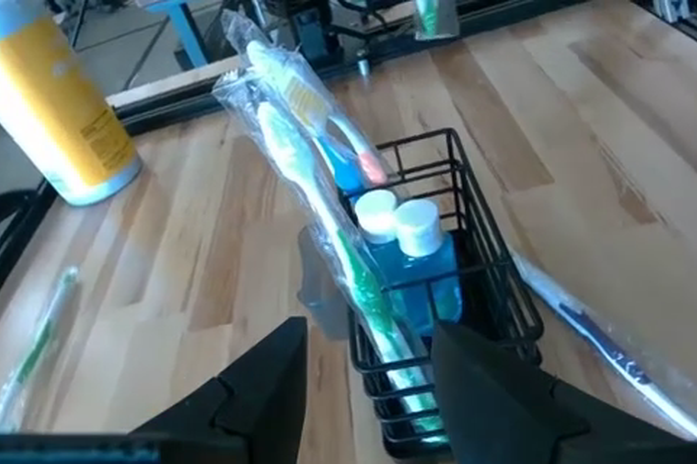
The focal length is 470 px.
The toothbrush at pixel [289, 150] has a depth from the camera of 0.18 meters.
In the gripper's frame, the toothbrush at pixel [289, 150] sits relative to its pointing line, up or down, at 0.04 meters up.
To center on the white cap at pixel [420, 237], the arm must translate right.
